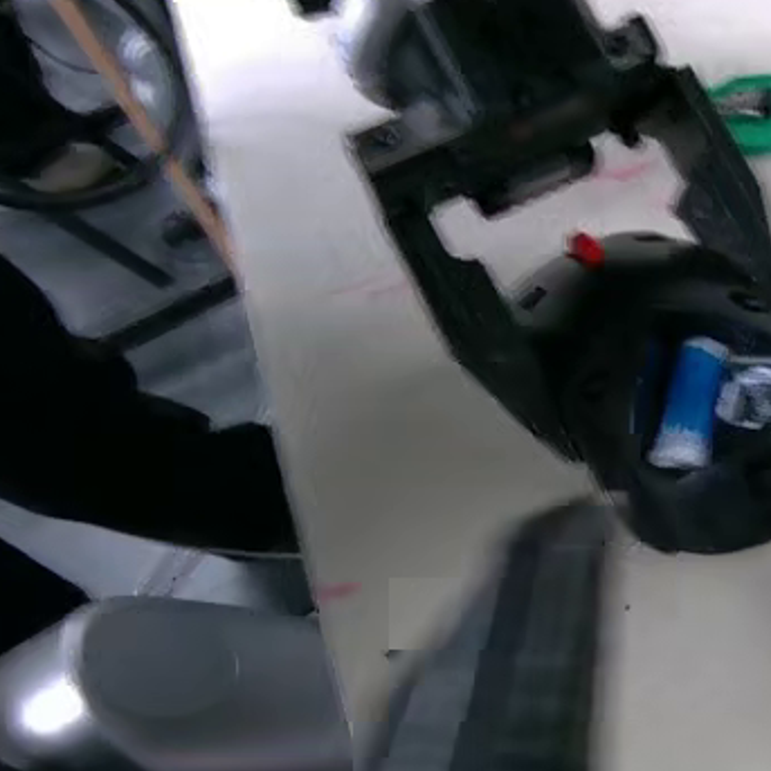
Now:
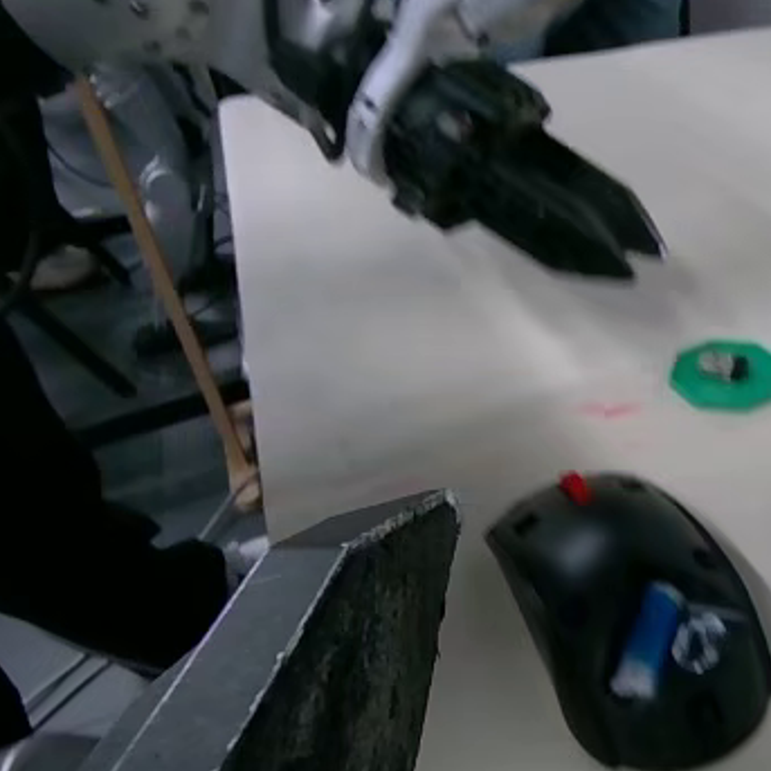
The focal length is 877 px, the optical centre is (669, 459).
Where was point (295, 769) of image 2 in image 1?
on the gripper
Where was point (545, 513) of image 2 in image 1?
[553, 284]
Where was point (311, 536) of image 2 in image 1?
on the gripper
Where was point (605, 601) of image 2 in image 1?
[635, 367]
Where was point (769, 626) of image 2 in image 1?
out of view
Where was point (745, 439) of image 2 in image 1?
out of view
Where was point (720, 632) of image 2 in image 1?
out of view
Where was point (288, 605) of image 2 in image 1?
on the gripper
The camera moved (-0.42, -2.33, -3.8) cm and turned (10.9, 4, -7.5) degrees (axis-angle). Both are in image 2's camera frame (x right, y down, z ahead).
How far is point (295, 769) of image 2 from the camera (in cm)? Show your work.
Match in image 1: it moves with the camera, so can't triangulate
Depth by eye ≈ 6.3 cm
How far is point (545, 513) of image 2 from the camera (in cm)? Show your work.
Match in image 1: (553, 284)
Lens distortion: small
Without the rotation = (553, 284) rotated by (-10.9, -4, 7.5) degrees = (506, 434)
Shift in y = 434 - 513 = -79 px
Pixels from centre = 434 - 459 = -25 px
Depth = (focal length * move down - pixels from centre * move ahead) / shift = (877 * (-2.33) - (-25) * (-3.8)) / (-79) = (-2043.41 - 95) / (-79) = -2138.41 / (-79) = 27.1 cm
